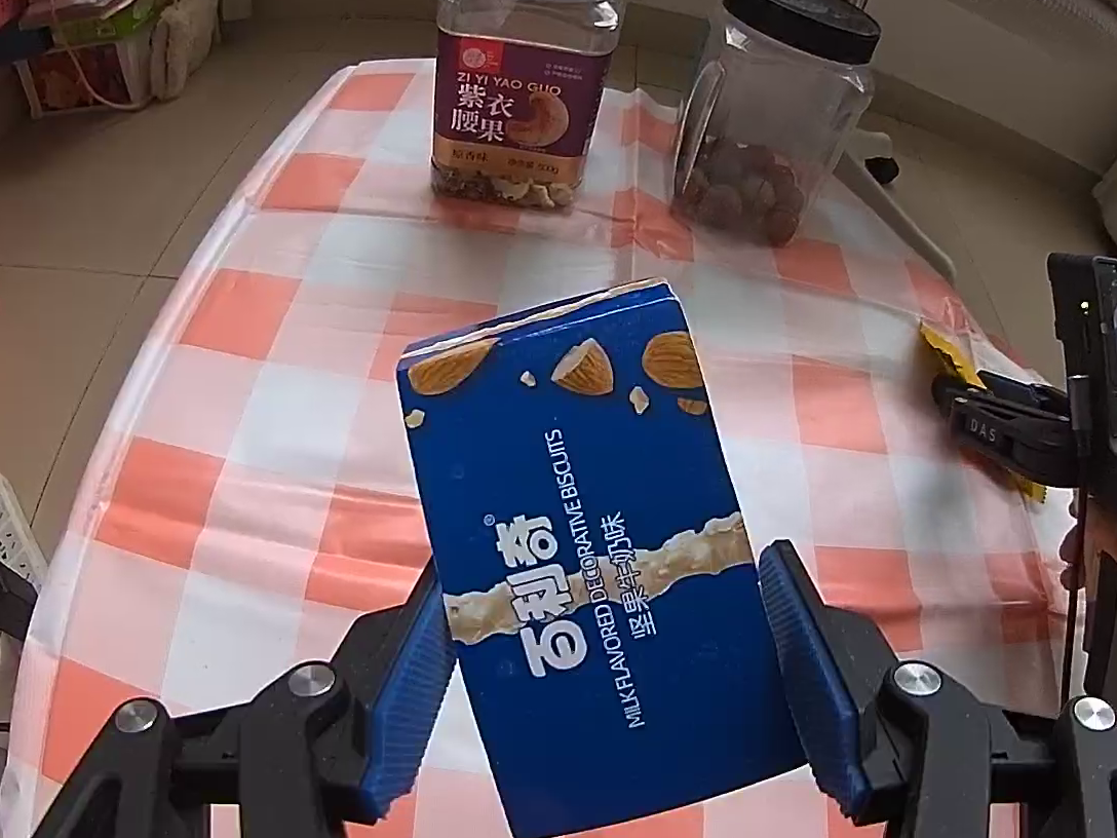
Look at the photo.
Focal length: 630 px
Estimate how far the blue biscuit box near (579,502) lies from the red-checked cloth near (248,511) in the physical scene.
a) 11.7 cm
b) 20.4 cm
b)
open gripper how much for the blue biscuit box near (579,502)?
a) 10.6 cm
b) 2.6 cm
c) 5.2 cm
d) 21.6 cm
c)
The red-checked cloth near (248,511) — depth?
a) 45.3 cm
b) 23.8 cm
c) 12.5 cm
b)
